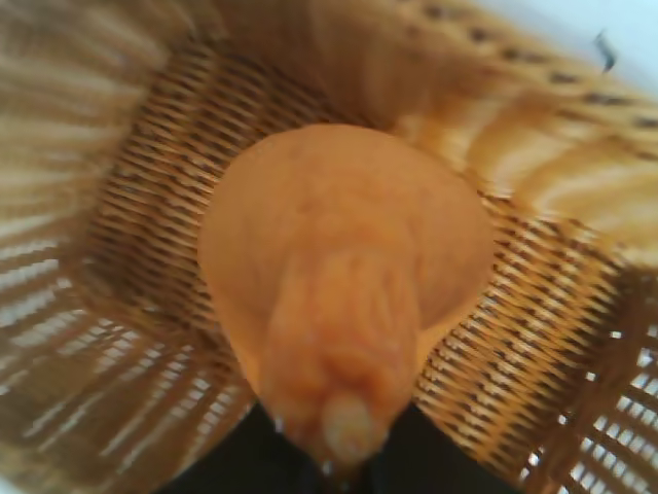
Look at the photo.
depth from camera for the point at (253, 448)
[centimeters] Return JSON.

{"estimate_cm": 7.5}

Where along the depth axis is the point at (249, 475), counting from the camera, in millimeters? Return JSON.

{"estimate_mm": 68}

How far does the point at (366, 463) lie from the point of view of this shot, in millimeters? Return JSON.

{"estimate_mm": 72}

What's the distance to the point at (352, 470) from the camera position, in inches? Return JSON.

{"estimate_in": 3.0}

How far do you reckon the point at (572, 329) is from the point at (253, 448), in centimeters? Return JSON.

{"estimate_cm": 16.5}

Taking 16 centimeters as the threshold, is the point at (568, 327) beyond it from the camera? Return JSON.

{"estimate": true}

